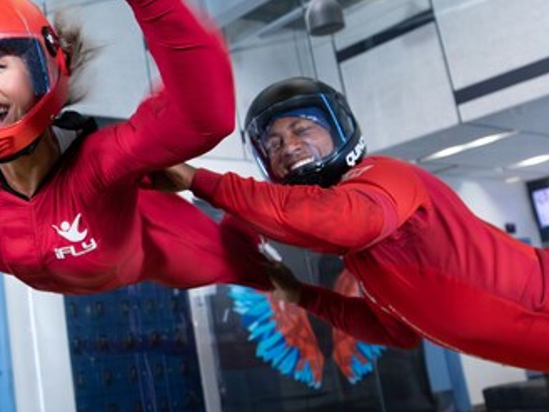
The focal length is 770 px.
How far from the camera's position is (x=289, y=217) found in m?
1.68

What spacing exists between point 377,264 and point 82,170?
75cm

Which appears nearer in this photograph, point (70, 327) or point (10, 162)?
point (10, 162)

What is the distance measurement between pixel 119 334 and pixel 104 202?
10.3 feet

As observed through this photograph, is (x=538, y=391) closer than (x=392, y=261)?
No

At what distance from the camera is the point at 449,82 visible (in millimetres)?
6804

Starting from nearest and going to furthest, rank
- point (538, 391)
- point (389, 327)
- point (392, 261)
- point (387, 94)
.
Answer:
point (392, 261) < point (389, 327) < point (387, 94) < point (538, 391)

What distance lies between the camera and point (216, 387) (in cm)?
514

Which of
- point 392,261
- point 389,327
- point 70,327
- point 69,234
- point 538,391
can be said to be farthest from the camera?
point 538,391

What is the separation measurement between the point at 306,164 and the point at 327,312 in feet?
1.99

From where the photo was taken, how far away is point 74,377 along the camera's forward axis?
453 centimetres

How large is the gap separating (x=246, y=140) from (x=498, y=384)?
729 cm

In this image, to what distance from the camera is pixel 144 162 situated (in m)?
1.51

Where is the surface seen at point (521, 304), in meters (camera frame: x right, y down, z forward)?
(0.54, 0.22, 1.98)

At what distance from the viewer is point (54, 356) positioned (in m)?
4.60

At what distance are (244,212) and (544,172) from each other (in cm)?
654

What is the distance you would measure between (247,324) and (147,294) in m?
1.09

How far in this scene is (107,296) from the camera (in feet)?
15.2

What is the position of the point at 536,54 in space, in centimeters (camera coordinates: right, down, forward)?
(204, -126, 705)

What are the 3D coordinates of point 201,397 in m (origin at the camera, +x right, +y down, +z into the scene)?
(-0.48, 1.21, 4.89)

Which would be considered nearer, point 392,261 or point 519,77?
point 392,261

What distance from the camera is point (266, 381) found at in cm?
539

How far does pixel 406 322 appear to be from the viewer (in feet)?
7.23
